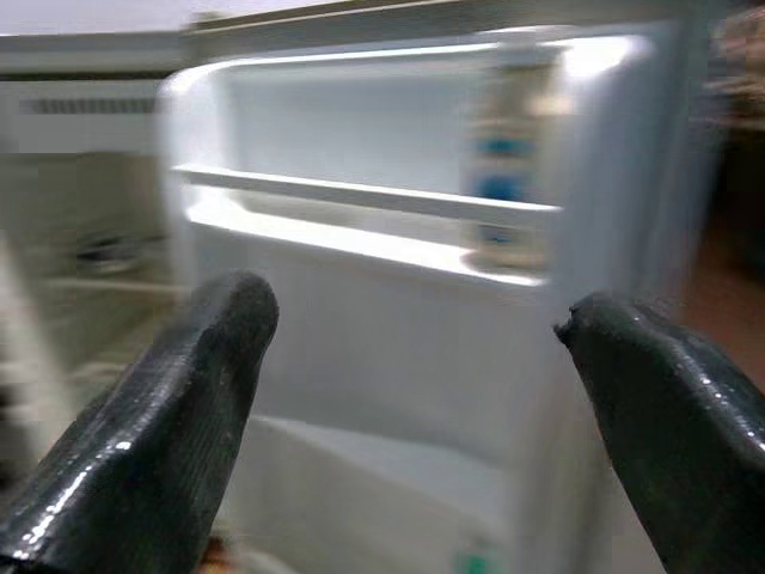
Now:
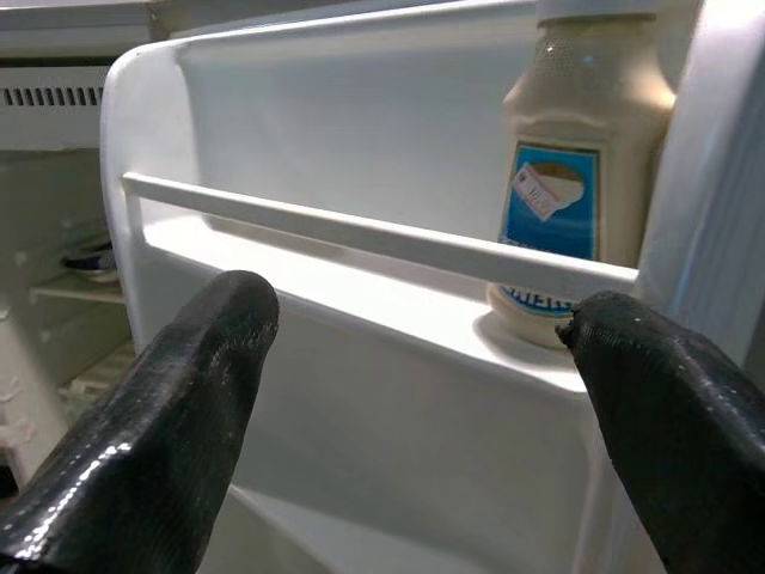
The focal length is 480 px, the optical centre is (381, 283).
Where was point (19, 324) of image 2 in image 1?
[36, 312]
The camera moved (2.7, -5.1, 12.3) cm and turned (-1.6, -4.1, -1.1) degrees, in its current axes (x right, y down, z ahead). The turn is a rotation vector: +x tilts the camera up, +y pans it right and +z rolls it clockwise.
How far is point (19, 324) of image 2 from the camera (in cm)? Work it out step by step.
Same point in image 1: (36, 312)
Lens distortion: small
With the camera's turn undone = (36, 312) rotated by (1.6, 4.1, 1.1) degrees = (86, 292)
Shift in x = 86 - 19 = 67 px
Pixels from centre = 86 - 381 = -295 px
Depth = (focal length * move right - pixels from centre * move ahead) / shift = (480 * 2.7 - (-295) * 12.3) / 67 = (1296 - (-3628.5)) / 67 = 4924.5 / 67 = 73.5 cm
